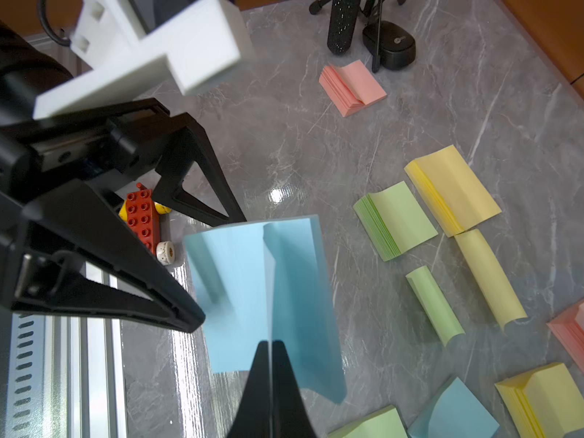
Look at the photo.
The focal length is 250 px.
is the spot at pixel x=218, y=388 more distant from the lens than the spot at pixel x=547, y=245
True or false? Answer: False.
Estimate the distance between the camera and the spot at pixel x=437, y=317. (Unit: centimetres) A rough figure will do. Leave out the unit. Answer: 30
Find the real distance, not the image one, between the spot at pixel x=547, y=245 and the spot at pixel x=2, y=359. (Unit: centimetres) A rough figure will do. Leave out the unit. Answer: 67
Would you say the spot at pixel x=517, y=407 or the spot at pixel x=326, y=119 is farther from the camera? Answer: spot at pixel x=326, y=119
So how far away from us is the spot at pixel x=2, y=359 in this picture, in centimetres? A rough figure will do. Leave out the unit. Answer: 26
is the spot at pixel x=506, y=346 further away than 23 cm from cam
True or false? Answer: True.
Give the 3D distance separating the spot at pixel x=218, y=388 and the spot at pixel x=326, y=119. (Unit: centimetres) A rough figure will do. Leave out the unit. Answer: 36
